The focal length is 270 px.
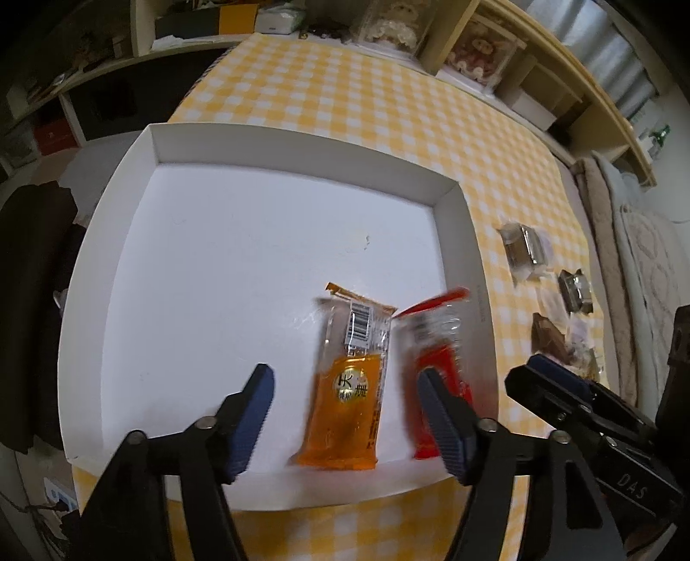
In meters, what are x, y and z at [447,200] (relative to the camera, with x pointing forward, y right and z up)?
(0.262, 0.111, 0.109)

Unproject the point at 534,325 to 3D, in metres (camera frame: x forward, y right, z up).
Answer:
(0.294, 0.255, -0.032)

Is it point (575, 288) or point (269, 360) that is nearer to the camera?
point (269, 360)

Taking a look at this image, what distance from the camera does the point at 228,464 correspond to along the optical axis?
63 millimetres

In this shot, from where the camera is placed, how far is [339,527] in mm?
159

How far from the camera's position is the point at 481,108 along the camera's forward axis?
413 mm

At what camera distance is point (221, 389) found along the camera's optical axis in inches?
6.56

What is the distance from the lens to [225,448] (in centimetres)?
6.7

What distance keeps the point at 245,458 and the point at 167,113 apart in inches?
32.52

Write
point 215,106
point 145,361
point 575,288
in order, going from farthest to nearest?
point 575,288, point 215,106, point 145,361

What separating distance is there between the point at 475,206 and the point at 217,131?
0.32m

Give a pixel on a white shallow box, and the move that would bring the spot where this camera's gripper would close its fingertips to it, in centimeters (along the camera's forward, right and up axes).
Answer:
(275, 163), offset (9.1, -6.6, 16.4)

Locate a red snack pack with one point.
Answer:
[434,345]

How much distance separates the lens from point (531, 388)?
4.25 inches

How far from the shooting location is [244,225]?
0.677 feet

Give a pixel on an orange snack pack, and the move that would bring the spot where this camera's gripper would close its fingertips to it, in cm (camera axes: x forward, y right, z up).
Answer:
(349, 388), offset (3.6, 0.3, -2.2)

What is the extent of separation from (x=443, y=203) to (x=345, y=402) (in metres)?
0.23

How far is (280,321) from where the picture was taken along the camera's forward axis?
7.68 inches

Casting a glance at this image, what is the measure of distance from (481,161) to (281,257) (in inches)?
14.47

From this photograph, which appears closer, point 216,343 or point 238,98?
point 216,343
